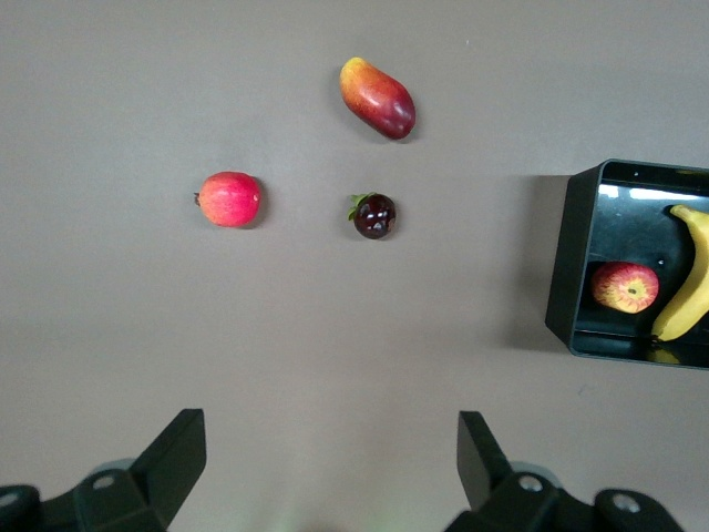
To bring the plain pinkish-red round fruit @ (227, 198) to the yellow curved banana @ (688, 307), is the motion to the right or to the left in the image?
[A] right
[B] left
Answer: A
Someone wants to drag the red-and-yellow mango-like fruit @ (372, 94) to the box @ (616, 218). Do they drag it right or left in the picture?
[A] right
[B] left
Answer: A
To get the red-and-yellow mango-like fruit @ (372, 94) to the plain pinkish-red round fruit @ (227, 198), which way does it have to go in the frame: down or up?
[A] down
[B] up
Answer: A
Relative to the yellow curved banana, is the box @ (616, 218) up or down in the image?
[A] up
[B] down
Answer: A
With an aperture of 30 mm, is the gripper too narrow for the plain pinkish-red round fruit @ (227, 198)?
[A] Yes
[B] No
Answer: A
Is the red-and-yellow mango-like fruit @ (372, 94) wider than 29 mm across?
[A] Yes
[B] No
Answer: A
